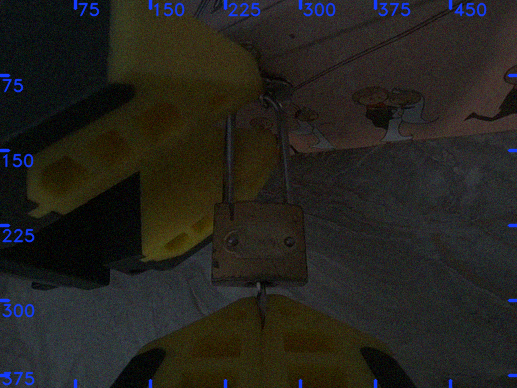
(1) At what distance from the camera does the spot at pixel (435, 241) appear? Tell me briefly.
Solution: Its depth is about 12 cm.
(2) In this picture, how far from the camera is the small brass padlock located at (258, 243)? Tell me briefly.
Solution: Close to 9 cm.
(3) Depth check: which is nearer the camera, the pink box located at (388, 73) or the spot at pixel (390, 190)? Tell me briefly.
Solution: the pink box located at (388, 73)
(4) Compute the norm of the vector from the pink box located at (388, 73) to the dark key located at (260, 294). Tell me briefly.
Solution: approx 8 cm
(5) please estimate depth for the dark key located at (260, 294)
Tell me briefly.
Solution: I'd estimate 9 cm.
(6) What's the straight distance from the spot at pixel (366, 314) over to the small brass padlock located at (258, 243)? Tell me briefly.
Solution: Straight line: 7 cm.
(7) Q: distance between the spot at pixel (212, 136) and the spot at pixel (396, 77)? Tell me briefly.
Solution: It's about 7 cm.
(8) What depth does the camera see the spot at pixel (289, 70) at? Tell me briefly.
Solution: Its depth is about 11 cm.
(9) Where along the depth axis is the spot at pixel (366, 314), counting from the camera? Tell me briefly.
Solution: Around 12 cm.
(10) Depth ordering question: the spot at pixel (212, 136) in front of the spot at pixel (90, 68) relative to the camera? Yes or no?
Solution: no
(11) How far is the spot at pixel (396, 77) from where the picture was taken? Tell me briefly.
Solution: Estimated at 11 cm.
